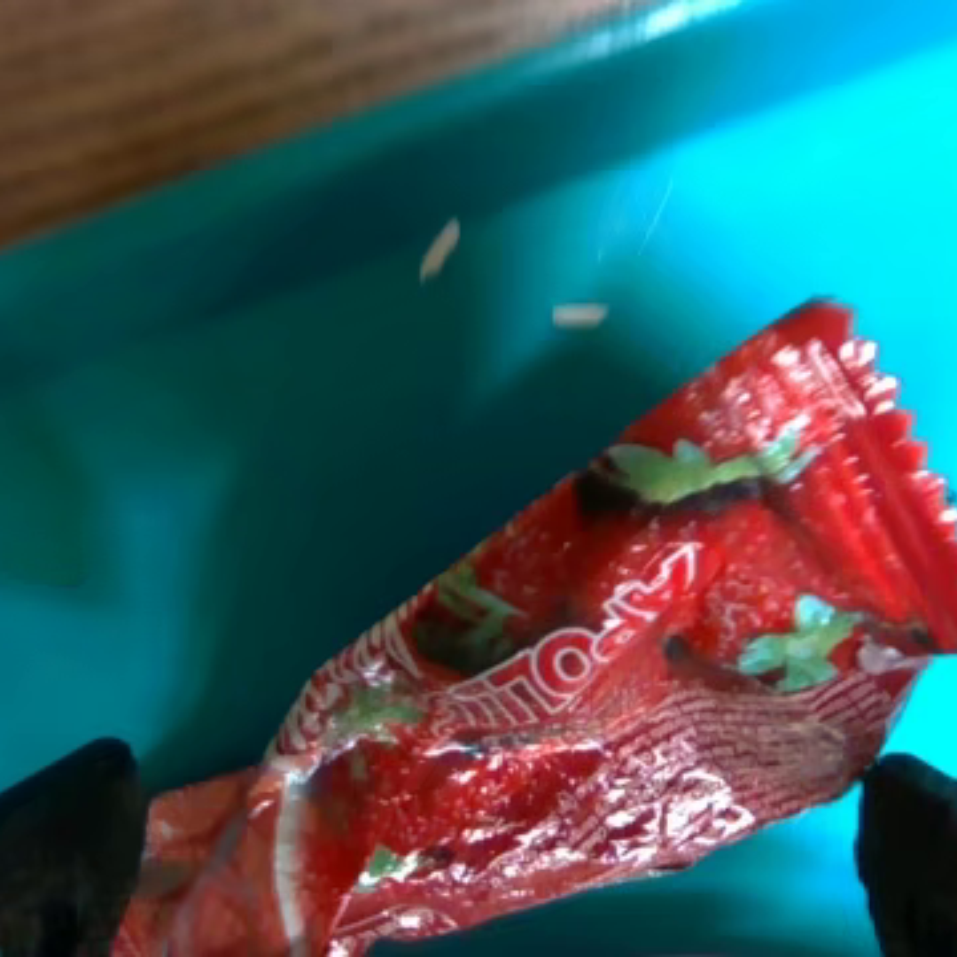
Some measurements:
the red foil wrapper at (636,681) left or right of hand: Right
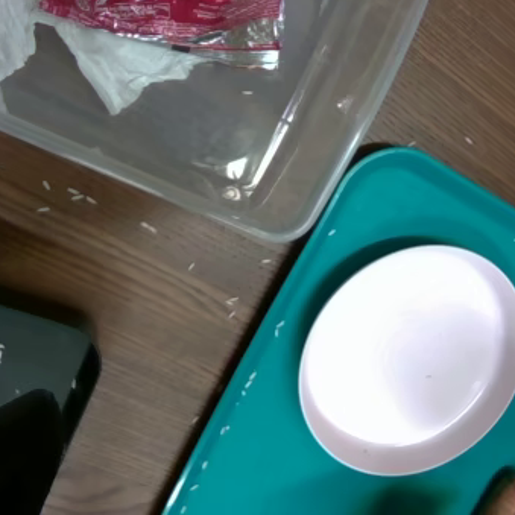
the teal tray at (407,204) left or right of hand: Right
